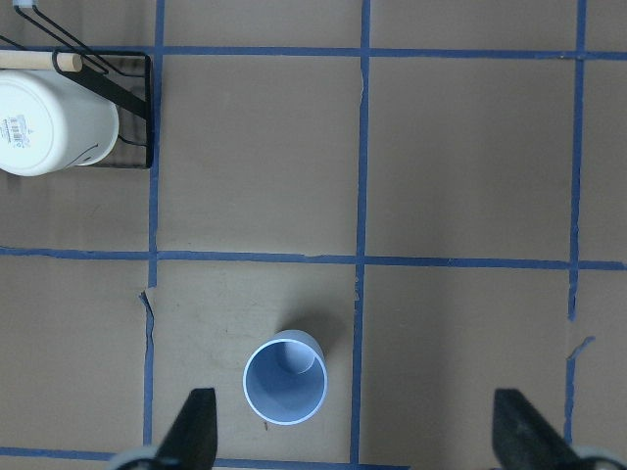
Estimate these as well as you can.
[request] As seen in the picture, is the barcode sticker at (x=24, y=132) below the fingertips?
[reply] No.
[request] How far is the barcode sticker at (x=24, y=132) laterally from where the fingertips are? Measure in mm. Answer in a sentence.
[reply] The lateral move that lines the hand up with the barcode sticker at (x=24, y=132) is 257 millimetres left.
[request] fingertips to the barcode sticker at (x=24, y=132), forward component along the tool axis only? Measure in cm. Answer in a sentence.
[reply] The fingertips would draw even with the barcode sticker at (x=24, y=132) after a forward move of 23.1 centimetres.
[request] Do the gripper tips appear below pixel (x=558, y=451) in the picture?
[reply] No.
